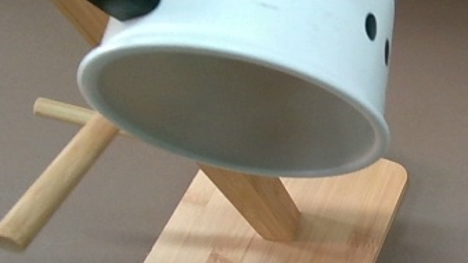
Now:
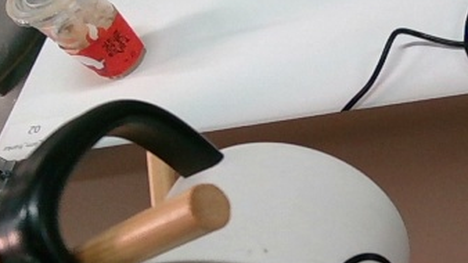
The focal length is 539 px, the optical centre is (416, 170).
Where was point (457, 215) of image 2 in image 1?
[425, 74]
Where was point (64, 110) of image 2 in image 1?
out of view
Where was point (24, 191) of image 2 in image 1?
on the gripper
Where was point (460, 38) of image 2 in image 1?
out of view
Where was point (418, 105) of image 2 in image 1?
out of view
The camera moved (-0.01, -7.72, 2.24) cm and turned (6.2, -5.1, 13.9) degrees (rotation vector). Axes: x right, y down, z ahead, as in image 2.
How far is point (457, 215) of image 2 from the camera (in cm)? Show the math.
Match in image 1: (425, 74)
Lens distortion: small
With the camera's turn undone = (425, 74) rotated by (-6.2, 5.1, -13.9) degrees = (456, 127)
Shift in y = 127 - 215 = -88 px
Pixels from centre = 127 - 170 = -43 px
Depth = (focal length * move down - pixels from centre * move ahead) / shift = (539 * (-7.72) - (-43) * 2.24) / (-88) = (-4161.08 - (-96.32)) / (-88) = -4064.76 / (-88) = 46.2 cm
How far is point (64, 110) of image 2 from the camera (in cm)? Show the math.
Match in image 1: out of view, so can't triangulate
Depth ~ 65.4 cm
